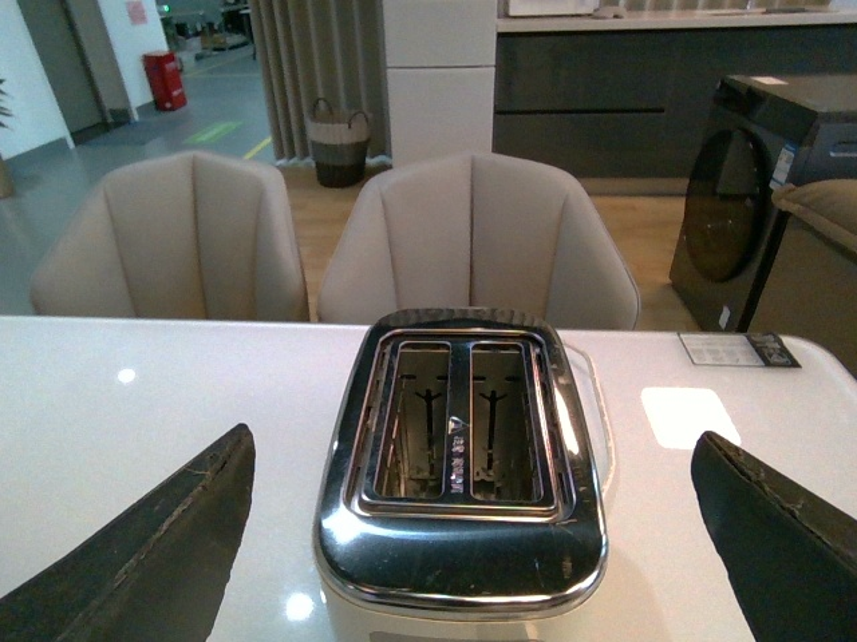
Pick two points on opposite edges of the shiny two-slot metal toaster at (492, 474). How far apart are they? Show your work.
Real size ~ 15.0 cm
Opposite edges: (325, 476), (597, 473)
Size in the image = sqrt((597 - 325)**2 + (476 - 473)**2) = 272 px
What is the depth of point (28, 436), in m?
0.594
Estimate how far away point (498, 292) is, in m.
0.918
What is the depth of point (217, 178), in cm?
93.0
